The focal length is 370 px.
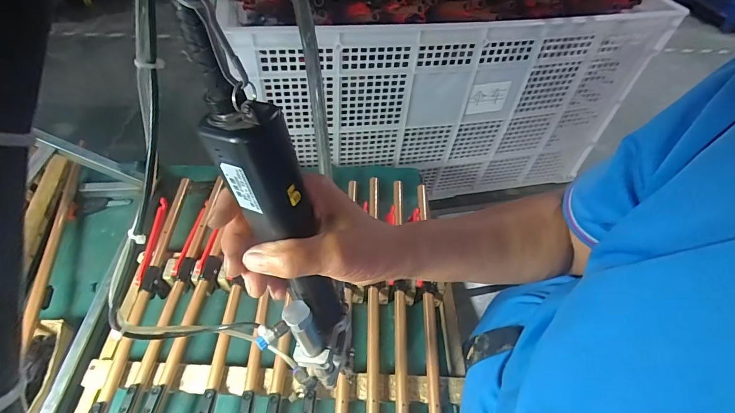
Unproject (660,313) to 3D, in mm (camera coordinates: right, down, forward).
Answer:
(159, 58, 203)

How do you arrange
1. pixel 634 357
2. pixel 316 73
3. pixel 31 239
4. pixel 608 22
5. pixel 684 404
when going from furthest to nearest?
pixel 608 22 > pixel 31 239 > pixel 316 73 > pixel 634 357 > pixel 684 404

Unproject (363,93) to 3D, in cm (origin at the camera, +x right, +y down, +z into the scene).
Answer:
(-0.9, -24.8, 82.1)

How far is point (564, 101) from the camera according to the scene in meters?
0.979

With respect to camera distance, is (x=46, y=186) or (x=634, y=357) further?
(x=46, y=186)

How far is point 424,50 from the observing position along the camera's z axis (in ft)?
2.483

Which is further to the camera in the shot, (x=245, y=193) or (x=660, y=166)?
(x=660, y=166)

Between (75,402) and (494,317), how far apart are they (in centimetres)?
54.2

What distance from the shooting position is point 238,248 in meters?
0.240

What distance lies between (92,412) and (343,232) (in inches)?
16.59

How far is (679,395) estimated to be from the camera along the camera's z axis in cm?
18.6

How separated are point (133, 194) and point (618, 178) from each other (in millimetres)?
773

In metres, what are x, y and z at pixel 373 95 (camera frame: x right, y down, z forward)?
(0.013, -0.246, 0.829)

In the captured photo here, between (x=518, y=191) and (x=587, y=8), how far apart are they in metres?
0.542

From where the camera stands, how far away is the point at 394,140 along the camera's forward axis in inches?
36.83

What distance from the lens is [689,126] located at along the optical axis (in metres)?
0.216

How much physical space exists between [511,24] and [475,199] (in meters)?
0.559

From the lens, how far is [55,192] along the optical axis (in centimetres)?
69.6

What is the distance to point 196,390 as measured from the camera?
48.5 centimetres

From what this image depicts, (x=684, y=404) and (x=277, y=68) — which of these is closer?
(x=684, y=404)

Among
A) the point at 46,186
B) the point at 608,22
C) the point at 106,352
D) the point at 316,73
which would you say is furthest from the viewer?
the point at 608,22

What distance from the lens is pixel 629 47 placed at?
89.9cm

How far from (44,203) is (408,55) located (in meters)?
0.739
